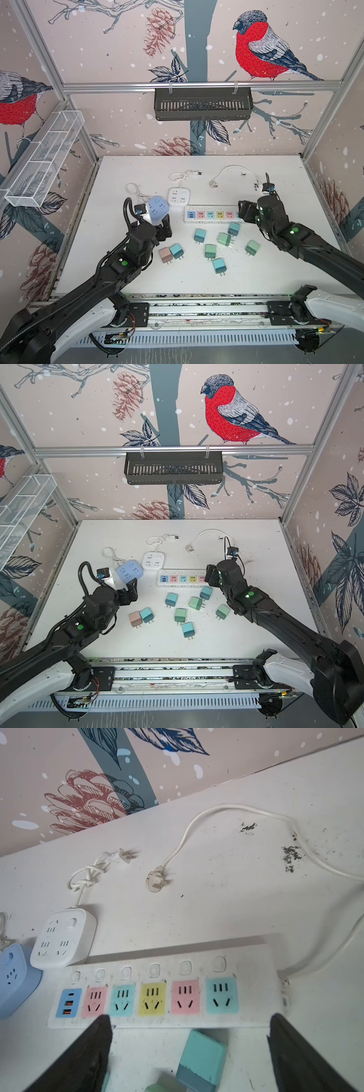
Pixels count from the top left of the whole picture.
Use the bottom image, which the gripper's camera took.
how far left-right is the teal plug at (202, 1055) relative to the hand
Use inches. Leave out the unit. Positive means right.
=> +0.5
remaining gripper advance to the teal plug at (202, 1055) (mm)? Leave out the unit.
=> 61
